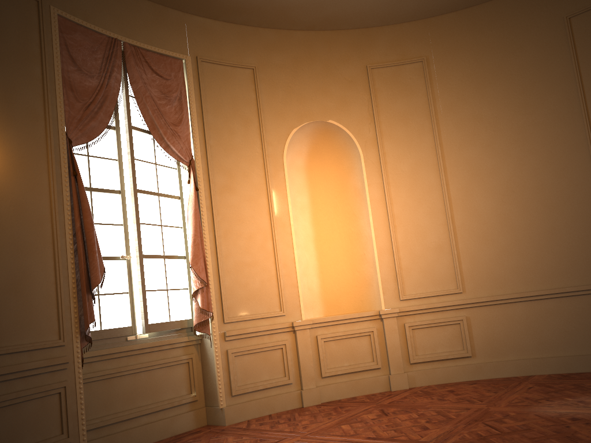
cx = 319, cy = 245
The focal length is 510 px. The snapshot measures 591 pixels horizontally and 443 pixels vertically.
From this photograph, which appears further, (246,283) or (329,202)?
(329,202)

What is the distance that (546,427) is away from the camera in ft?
11.6

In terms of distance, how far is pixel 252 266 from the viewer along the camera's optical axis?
5376 mm

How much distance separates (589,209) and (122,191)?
4.70 metres

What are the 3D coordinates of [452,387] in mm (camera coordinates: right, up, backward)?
(1408, -1500, -5394)

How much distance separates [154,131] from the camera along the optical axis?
4.96 metres

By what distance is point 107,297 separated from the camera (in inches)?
177

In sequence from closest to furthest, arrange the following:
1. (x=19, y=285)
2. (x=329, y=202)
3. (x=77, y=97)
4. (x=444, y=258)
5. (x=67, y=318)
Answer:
(x=19, y=285) → (x=67, y=318) → (x=77, y=97) → (x=444, y=258) → (x=329, y=202)

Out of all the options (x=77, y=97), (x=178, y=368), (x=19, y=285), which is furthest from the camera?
(x=178, y=368)

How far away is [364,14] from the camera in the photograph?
5.88 meters

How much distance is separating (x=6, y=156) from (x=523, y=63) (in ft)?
17.0

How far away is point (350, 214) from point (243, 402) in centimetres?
251

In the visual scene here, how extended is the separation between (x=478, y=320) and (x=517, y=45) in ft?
10.3

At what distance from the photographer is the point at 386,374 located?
569 centimetres

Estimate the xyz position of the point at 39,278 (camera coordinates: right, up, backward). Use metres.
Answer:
(-2.06, -0.24, -3.76)

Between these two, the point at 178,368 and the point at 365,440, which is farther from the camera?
the point at 178,368

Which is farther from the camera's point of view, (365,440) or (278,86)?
(278,86)

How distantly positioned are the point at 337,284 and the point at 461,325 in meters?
1.51

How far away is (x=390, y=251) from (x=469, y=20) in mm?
2872

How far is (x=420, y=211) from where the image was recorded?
5920mm

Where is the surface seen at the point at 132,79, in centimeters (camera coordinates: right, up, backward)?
(-177, 158, -486)

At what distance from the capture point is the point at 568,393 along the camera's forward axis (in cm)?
448

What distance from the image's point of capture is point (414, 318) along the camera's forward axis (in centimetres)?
578
